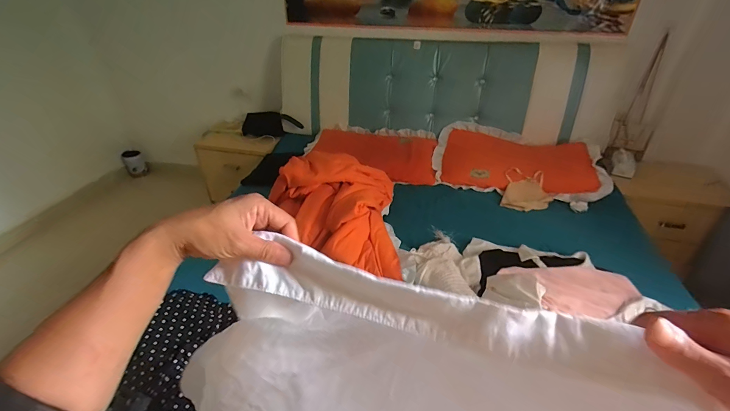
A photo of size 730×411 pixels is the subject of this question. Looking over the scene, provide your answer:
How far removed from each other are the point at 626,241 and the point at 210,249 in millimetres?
1602

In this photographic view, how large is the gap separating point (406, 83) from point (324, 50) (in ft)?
1.72

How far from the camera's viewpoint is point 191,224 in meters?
0.29

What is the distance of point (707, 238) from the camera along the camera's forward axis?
1.70m

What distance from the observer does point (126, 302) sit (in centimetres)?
27.4

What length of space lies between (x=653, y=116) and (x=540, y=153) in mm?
728

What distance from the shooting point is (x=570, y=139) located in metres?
1.85

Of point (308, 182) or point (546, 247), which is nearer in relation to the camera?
point (308, 182)

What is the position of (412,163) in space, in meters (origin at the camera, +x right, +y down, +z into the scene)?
(0.261, -0.231, 1.884)

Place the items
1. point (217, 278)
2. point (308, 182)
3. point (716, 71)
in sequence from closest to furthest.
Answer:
point (217, 278) → point (308, 182) → point (716, 71)

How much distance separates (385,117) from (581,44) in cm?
107.2

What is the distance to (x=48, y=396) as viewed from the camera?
0.24 metres

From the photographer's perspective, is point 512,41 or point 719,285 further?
point 512,41

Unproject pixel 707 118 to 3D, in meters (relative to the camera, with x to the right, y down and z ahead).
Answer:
(1.714, -0.434, 1.701)

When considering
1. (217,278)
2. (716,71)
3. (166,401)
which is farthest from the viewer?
(716,71)

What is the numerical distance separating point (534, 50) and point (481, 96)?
1.102 ft

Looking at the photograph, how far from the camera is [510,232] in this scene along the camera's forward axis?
5.035 feet

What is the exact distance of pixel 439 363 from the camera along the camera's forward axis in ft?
0.90

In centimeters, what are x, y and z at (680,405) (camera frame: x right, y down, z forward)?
(18.6, 11.8, 20.0)

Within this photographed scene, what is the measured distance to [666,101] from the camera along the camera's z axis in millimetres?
1802

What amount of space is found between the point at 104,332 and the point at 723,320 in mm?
424

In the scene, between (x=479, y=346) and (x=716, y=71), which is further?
(x=716, y=71)

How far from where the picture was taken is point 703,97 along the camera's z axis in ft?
5.57
